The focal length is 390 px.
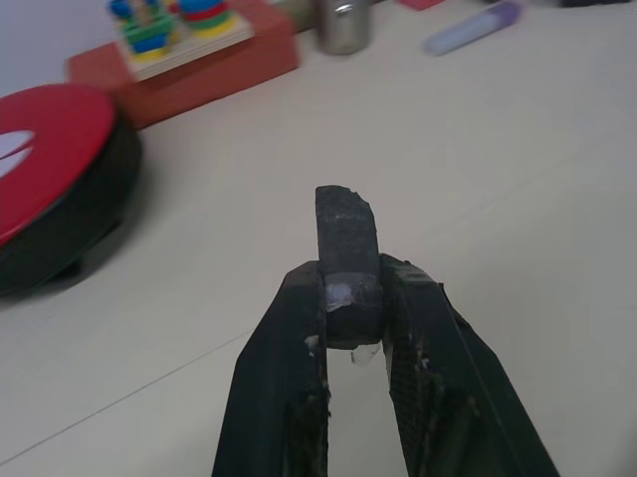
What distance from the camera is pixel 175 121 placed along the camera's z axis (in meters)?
0.416

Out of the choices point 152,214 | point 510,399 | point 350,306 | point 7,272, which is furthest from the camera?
point 152,214

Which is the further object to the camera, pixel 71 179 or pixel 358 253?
pixel 71 179

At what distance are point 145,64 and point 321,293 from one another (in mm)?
383

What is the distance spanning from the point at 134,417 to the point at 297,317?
0.661 feet

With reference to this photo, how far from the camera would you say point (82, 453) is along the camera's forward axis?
213mm

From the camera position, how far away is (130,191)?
30.4 centimetres

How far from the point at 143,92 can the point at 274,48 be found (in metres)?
0.143

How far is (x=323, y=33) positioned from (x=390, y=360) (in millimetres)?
451

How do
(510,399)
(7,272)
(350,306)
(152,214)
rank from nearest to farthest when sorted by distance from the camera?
(510,399) → (350,306) → (7,272) → (152,214)

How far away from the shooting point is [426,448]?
0.065 meters

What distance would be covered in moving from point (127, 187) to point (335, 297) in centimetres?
27.1

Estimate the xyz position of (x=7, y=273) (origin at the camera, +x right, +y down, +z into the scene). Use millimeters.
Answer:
(-203, 22, 253)

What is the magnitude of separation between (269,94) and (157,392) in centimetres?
31.6

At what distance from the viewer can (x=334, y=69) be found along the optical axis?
0.433m

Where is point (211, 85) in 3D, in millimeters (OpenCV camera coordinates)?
(-115, -166, 418)

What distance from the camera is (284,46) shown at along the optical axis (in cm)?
42.1

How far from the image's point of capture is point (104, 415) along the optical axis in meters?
0.224

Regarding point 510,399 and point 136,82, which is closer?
point 510,399

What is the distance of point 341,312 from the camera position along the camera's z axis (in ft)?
0.264

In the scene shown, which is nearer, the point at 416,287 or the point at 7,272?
the point at 416,287

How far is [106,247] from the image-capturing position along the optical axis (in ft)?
1.017

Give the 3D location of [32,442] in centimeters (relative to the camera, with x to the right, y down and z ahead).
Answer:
(-16.3, 11.6, 22.1)
